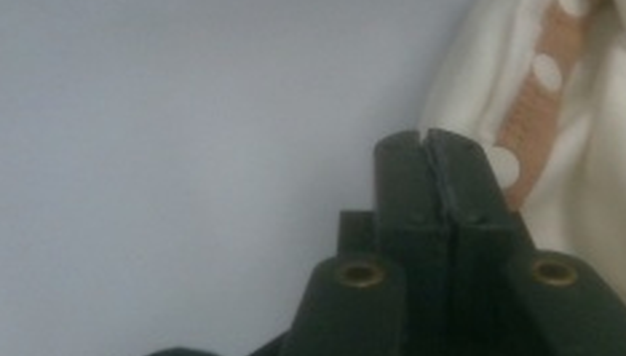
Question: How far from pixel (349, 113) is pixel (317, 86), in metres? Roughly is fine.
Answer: about 0.01 metres

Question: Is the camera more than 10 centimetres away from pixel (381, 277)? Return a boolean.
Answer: false

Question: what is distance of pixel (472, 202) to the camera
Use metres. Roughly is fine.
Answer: about 0.08 metres

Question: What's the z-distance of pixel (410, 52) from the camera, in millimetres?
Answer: about 151 millimetres

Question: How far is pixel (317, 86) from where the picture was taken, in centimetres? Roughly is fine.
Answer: about 15 centimetres

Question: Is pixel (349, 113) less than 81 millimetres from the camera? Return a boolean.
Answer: false

